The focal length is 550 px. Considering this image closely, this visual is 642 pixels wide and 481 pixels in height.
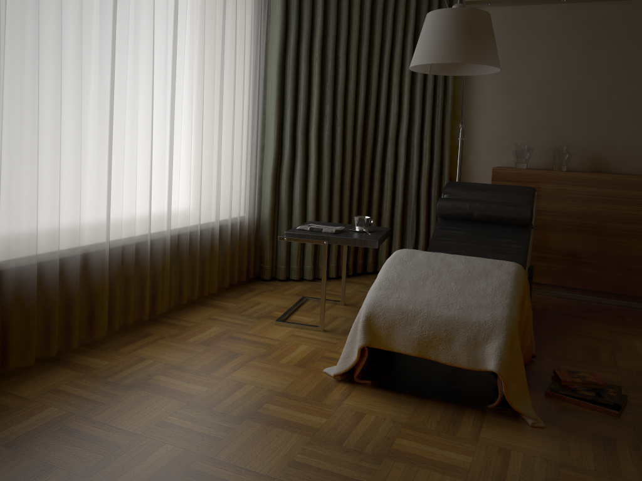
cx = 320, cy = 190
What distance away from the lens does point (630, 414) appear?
2.19m

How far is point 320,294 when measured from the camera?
3.73 m

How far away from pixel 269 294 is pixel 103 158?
154 cm

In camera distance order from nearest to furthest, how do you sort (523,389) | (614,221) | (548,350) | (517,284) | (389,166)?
(523,389) < (517,284) < (548,350) < (614,221) < (389,166)

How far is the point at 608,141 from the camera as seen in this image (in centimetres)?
416

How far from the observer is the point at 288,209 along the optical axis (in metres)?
3.98

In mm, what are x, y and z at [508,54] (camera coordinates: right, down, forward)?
(1489, -1088, 4407)

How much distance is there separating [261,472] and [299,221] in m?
2.38

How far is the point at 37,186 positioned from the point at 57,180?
0.34ft

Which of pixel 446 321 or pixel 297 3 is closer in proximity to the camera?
pixel 446 321

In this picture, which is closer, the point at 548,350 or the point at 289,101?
the point at 548,350

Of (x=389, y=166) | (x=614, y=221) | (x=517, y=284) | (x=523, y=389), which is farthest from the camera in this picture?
(x=389, y=166)

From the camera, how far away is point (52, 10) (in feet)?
7.48

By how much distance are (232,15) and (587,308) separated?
301cm

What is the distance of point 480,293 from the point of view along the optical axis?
7.47 ft

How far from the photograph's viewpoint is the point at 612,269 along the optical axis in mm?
3802

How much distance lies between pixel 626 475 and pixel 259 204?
2.75 meters

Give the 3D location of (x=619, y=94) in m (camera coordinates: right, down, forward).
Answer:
(2.22, -0.71, 4.11)

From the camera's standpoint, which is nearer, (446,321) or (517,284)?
(446,321)

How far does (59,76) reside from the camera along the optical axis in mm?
2293

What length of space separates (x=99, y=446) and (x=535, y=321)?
2547 millimetres

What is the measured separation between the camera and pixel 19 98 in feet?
7.07

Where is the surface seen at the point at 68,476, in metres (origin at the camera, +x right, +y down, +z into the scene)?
(-0.74, 0.84, 1.62)
